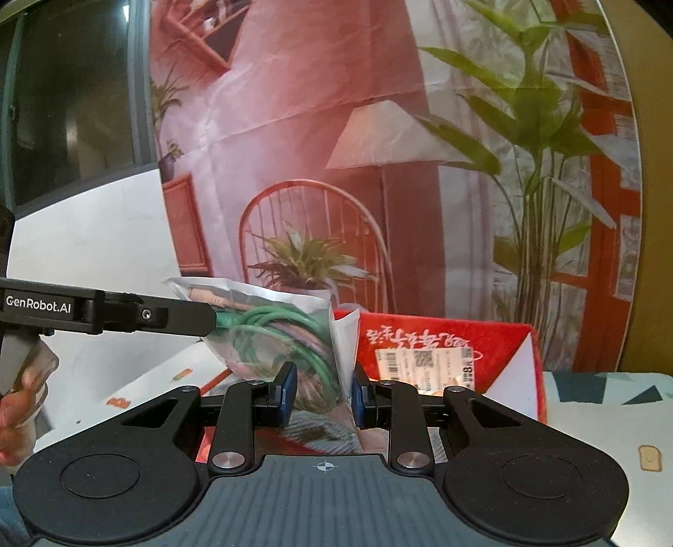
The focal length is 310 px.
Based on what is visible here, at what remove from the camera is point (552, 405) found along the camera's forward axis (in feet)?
1.065

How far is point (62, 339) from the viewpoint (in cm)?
97.5

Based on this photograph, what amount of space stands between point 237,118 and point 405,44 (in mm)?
433

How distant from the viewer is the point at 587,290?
1.328 feet

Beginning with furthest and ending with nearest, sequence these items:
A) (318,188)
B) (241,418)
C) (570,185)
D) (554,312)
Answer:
(318,188)
(554,312)
(570,185)
(241,418)

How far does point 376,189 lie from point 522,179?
0.893 feet

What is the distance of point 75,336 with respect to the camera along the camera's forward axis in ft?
3.291

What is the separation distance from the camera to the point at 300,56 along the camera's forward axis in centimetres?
52.0

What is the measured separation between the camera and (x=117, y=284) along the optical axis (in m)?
1.060

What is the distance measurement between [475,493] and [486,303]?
0.568 metres

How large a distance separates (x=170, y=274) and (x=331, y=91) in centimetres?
93.3

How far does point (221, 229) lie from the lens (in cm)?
82.2

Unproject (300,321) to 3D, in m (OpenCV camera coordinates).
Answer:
(-0.009, 0.011, 0.130)

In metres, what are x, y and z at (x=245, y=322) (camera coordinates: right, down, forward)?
(-0.038, 0.014, 0.153)

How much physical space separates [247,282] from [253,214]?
0.194 metres

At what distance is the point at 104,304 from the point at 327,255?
1.920ft

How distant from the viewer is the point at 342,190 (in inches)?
23.74

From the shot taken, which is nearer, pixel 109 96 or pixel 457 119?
pixel 457 119

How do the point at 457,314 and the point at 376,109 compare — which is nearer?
the point at 376,109

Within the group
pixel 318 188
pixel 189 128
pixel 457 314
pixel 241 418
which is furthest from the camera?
pixel 189 128

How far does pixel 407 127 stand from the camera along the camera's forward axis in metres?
0.486

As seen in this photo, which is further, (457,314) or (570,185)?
(457,314)

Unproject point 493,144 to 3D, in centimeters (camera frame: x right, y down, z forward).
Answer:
(28.4, -24.9, 42.2)
